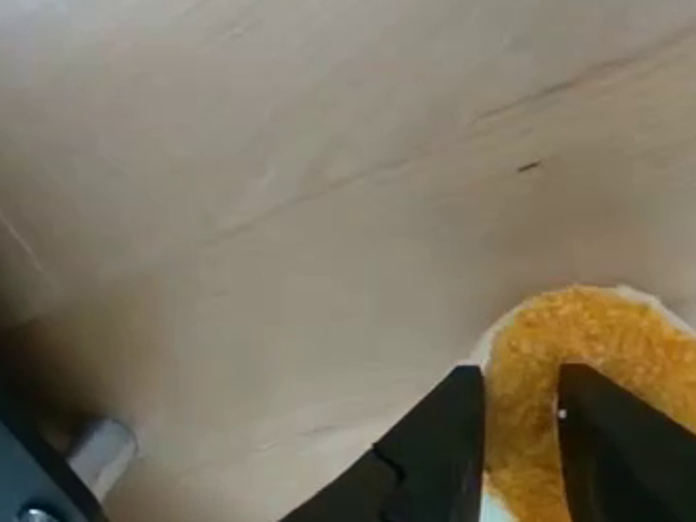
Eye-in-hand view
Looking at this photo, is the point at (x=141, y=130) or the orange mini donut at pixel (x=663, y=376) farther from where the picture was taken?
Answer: The point at (x=141, y=130)
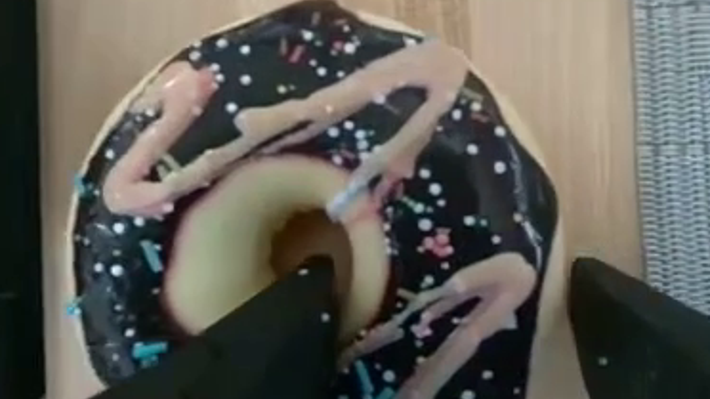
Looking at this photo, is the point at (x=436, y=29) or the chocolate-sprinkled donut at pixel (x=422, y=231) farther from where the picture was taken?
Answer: The point at (x=436, y=29)
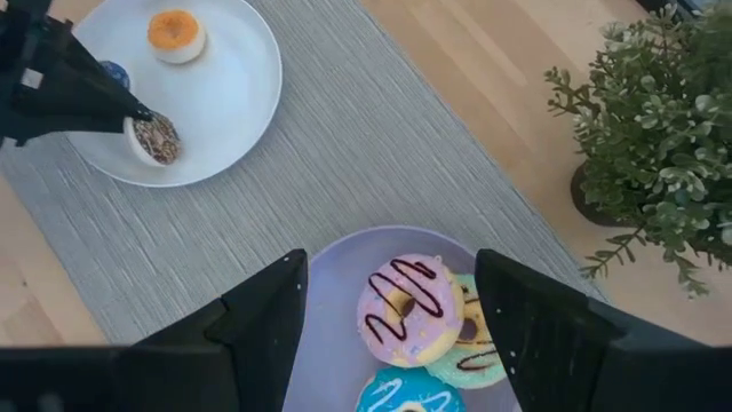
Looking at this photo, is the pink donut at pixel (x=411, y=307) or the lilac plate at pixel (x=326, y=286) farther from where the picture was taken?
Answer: The lilac plate
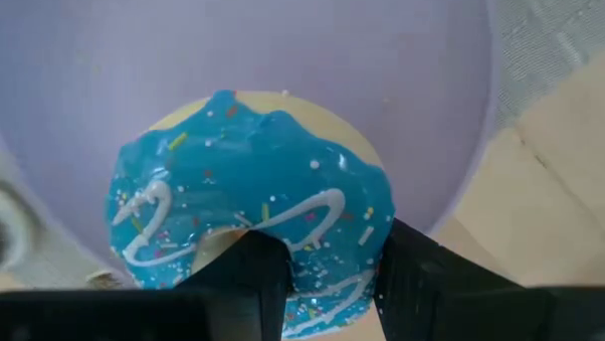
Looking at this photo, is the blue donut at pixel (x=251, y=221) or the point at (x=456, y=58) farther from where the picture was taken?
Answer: The point at (x=456, y=58)
